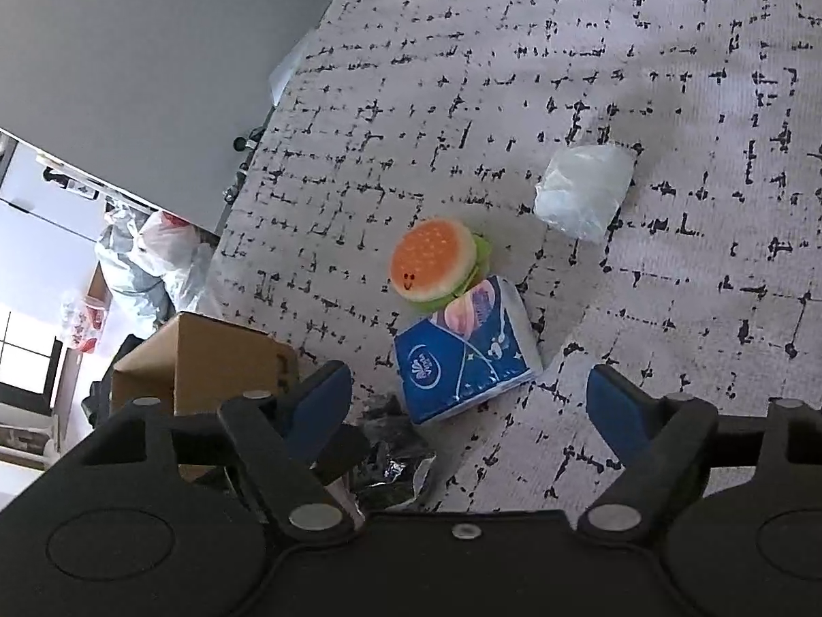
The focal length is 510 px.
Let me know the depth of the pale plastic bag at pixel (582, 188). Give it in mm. Along the camera's viewing axis, the pale plastic bag at pixel (582, 188) is 220mm out.
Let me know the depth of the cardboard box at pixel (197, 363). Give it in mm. Along the camera's viewing axis, the cardboard box at pixel (197, 363) is 271mm out.
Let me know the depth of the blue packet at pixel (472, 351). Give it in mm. Along the camera's viewing axis, the blue packet at pixel (472, 351) is 232mm out.
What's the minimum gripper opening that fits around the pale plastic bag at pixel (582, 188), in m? The width across the pale plastic bag at pixel (582, 188) works out to 0.039m.
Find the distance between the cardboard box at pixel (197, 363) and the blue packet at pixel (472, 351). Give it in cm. Going straight from the cardboard box at pixel (197, 363) to the blue packet at pixel (472, 351) covers 17.1cm.
